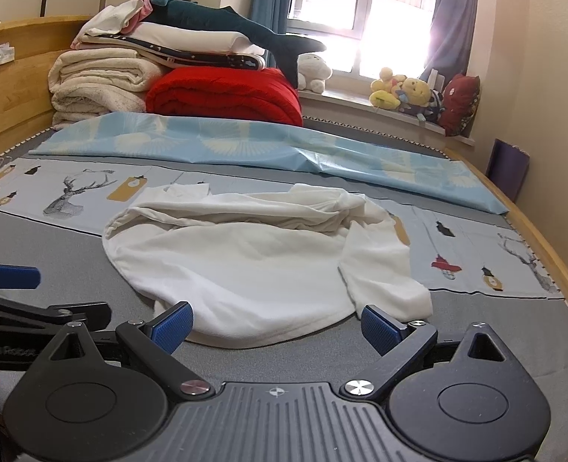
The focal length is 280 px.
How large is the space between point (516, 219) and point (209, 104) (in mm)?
1126

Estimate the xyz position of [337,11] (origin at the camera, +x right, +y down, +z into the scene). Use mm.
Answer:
(435, -1770, 1713)

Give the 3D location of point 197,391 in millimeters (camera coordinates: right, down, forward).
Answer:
(-20, 37, 55)

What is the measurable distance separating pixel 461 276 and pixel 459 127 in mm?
1169

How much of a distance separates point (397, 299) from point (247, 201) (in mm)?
295

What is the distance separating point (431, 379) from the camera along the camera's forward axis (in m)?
0.055

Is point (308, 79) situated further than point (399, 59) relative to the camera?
No

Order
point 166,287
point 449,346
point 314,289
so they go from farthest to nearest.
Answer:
point 314,289, point 166,287, point 449,346

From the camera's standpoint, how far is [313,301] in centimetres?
37.8

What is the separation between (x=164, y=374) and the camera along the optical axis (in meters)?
0.060

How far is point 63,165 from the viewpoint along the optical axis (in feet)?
2.184

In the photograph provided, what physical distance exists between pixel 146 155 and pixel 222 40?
513mm

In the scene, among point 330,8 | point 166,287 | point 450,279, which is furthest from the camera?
point 330,8

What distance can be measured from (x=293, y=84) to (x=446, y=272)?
917 millimetres

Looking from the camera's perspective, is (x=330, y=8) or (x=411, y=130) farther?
(x=330, y=8)

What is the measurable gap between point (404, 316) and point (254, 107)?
2.556 ft

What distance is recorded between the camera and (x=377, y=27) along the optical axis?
168.4 centimetres

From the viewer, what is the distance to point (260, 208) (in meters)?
0.483

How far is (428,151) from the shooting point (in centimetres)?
125.8

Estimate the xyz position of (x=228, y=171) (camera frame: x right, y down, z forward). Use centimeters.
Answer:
(-14.5, -15.9, 72.3)

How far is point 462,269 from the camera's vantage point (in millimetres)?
494

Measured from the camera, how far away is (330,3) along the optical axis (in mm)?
1690

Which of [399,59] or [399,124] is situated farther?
[399,59]
